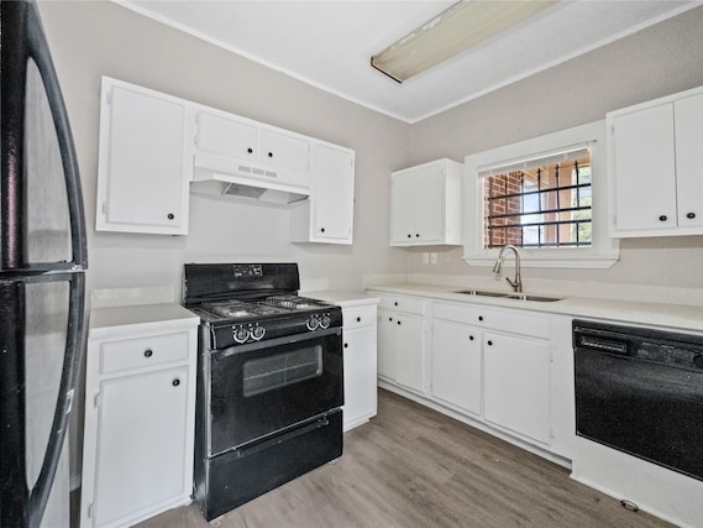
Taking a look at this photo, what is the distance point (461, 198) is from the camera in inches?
124

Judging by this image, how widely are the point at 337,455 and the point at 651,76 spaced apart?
10.6ft

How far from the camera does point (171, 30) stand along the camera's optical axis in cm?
219

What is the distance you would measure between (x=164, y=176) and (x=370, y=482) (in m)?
2.15

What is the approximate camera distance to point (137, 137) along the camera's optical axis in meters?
1.83

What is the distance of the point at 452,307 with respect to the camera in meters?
2.51

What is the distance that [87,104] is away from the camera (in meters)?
1.89

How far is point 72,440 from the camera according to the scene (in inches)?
69.6

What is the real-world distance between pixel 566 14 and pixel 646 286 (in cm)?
185

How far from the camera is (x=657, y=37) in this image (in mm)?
2058

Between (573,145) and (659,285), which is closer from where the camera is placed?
(659,285)

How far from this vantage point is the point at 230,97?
2.45 metres

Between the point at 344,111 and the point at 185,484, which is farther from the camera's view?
the point at 344,111

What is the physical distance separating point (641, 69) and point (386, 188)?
217 centimetres

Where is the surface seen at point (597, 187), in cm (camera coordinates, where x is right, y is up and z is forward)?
(180, 56, 230)

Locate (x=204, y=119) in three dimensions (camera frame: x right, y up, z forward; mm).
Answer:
(-920, 909, 2030)

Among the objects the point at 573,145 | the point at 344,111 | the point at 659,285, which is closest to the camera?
the point at 659,285

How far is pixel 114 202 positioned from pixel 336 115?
2073mm

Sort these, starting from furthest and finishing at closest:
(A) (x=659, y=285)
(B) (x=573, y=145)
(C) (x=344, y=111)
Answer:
(C) (x=344, y=111) → (B) (x=573, y=145) → (A) (x=659, y=285)

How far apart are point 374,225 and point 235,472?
2.47m

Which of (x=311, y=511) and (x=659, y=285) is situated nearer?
(x=311, y=511)

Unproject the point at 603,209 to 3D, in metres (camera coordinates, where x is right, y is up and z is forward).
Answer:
(1.82, 0.39, 2.27)

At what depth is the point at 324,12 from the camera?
209 cm
